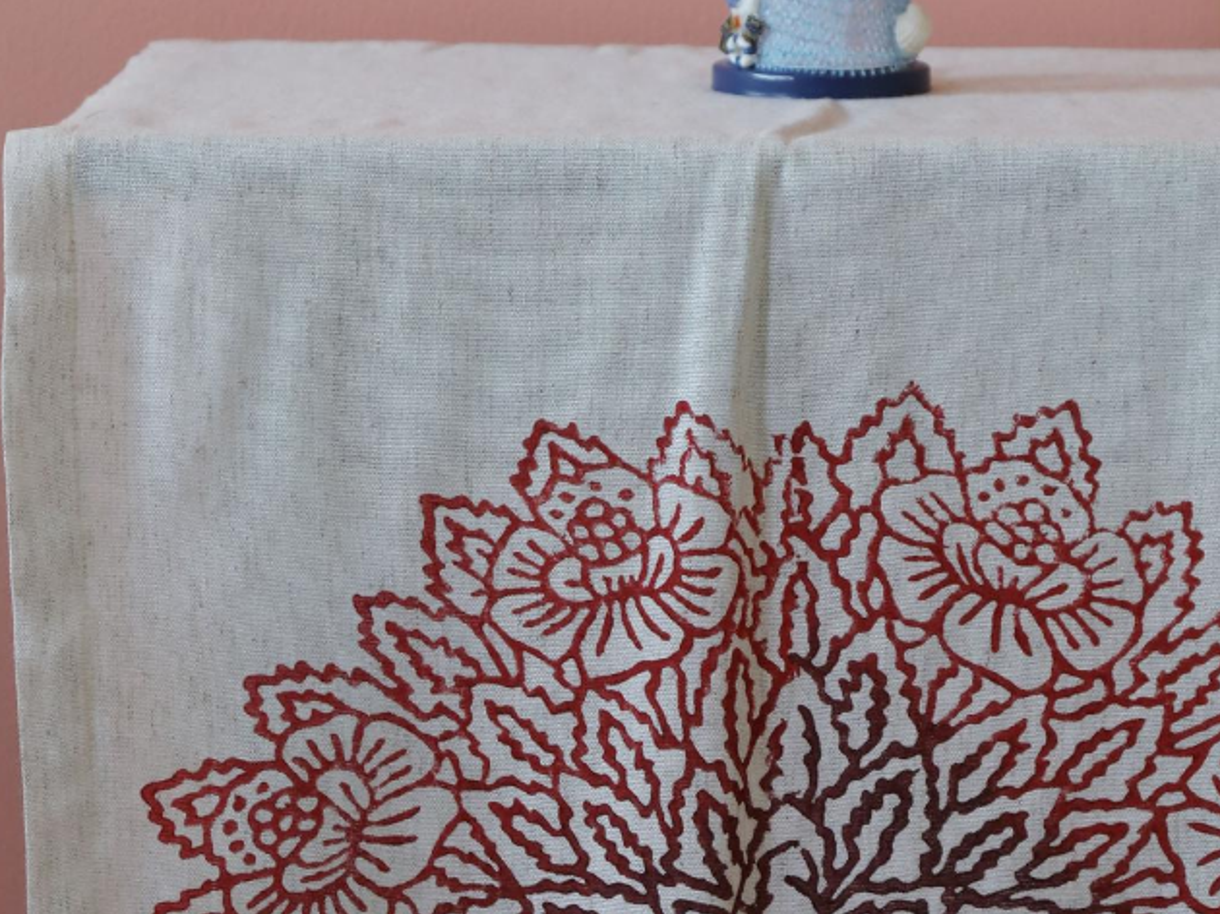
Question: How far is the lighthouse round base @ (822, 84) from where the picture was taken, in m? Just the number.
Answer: 0.955

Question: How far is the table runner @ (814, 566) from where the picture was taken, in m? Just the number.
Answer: 0.891

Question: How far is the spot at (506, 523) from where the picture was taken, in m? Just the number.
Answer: 0.889

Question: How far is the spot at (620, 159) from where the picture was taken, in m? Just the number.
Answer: 0.872

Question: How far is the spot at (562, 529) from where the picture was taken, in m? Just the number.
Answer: 0.890

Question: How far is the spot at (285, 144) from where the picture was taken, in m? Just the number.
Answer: 0.869

